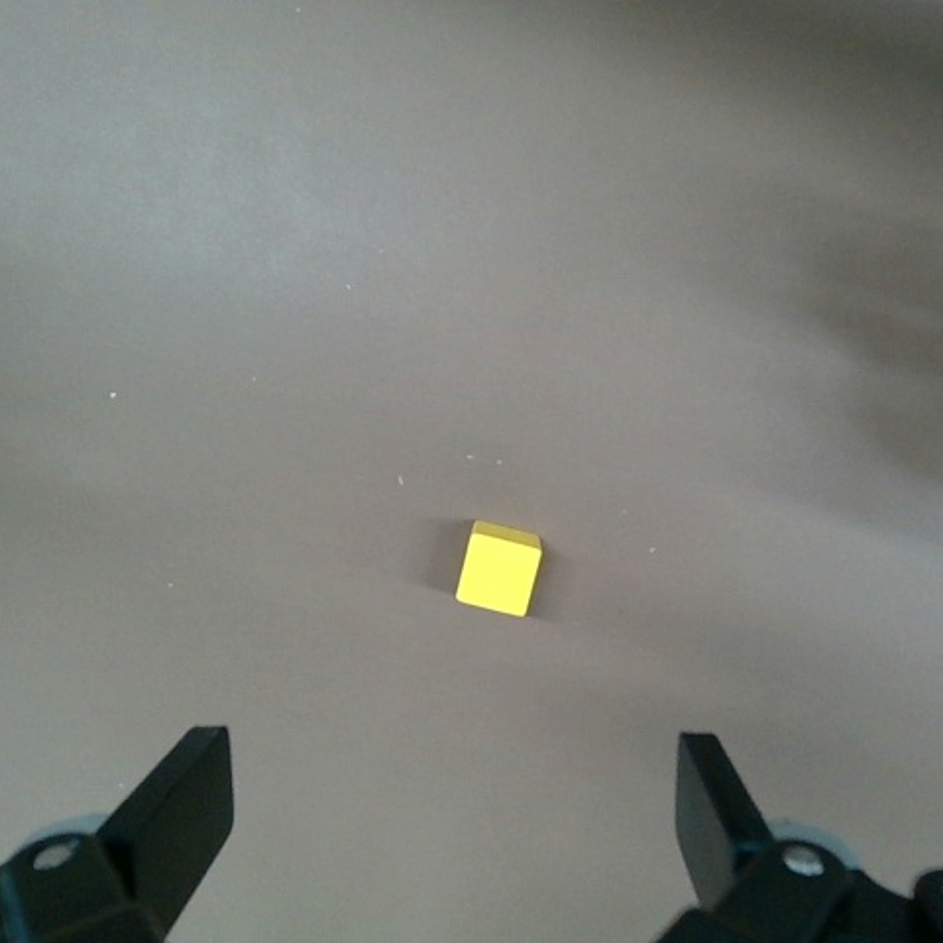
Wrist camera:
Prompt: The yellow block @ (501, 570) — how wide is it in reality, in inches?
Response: about 2.1 inches

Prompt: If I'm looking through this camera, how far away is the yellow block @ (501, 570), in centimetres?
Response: about 52.7 centimetres

